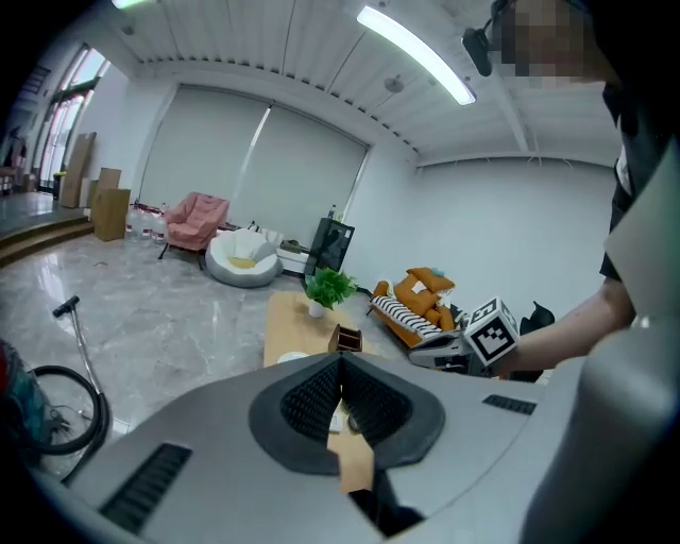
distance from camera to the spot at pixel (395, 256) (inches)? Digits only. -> 110.7
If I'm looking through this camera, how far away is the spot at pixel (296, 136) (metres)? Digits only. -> 1.993
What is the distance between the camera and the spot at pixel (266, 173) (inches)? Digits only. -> 81.2
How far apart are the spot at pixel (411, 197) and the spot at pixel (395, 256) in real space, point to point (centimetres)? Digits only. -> 118.3
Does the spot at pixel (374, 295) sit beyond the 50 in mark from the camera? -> Yes.
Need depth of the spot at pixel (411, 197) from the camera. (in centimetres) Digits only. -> 269.5
